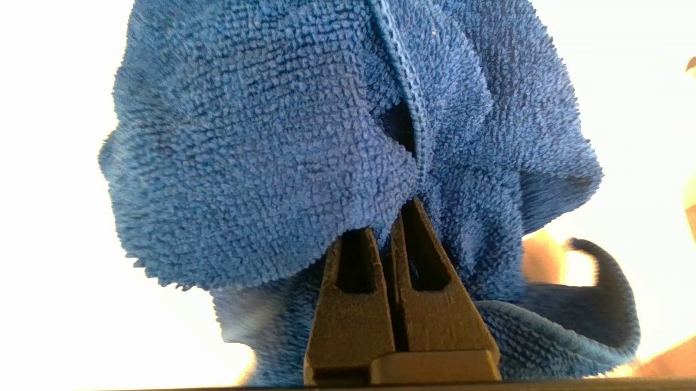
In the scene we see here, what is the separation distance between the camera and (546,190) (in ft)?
0.412

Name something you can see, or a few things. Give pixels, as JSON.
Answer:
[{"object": "towel", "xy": [261, 152]}]

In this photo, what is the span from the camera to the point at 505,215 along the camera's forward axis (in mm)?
122

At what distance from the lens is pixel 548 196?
0.416 ft
